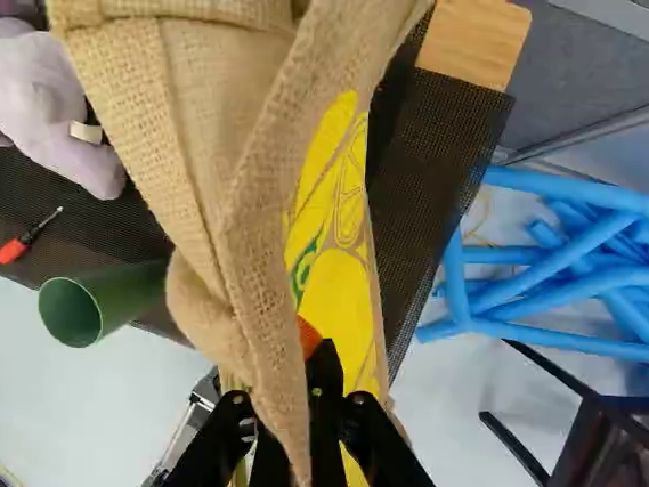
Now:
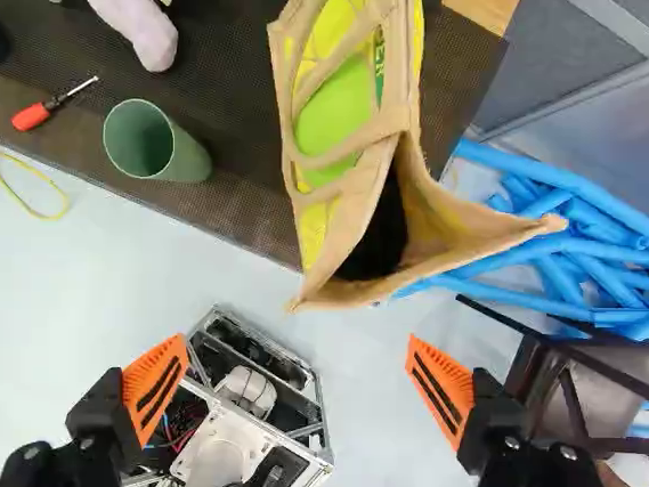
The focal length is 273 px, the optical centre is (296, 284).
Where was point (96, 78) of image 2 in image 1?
[60, 209]
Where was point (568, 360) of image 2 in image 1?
[634, 442]
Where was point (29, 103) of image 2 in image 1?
[8, 239]
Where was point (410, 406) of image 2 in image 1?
[454, 457]
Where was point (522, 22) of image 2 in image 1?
[539, 49]
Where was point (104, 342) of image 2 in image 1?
[140, 392]
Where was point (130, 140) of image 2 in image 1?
[74, 298]
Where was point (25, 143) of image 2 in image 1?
[14, 271]
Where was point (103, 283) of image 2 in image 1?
[133, 338]
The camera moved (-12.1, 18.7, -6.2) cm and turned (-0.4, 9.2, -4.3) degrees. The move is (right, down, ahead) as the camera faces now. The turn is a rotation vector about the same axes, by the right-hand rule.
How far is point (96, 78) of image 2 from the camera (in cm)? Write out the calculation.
Same point in image 1: (60, 209)
Lens distortion: too large to triangulate
Depth ≈ 45.8 cm
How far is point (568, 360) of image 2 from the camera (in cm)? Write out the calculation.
Same point in image 1: (634, 442)
Lens distortion: too large to triangulate
Depth ≈ 72.0 cm
